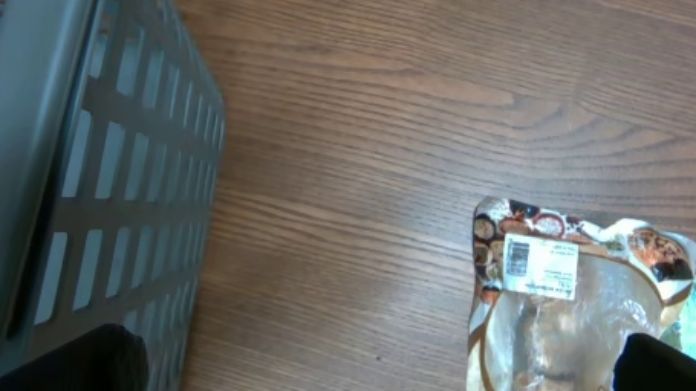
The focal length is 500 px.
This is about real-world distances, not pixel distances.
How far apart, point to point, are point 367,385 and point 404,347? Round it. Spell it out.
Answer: four centimetres
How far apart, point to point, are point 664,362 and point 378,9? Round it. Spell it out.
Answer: thirty-five centimetres
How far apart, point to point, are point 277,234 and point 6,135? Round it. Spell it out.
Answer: twenty-eight centimetres
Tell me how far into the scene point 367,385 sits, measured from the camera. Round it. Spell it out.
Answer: thirty-seven centimetres
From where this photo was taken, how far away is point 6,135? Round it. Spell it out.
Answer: eleven centimetres
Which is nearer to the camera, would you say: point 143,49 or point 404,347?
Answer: point 143,49
